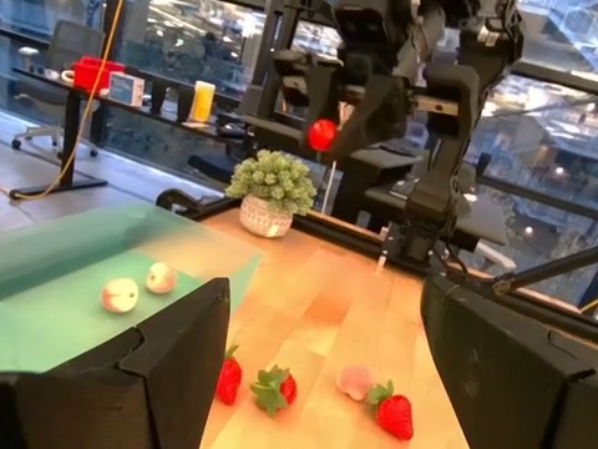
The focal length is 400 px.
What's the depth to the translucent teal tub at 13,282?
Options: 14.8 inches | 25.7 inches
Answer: 14.8 inches
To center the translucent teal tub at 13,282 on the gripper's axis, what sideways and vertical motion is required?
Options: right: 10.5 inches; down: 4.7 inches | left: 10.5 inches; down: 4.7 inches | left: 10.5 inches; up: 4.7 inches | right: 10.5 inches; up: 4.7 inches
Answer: left: 10.5 inches; down: 4.7 inches
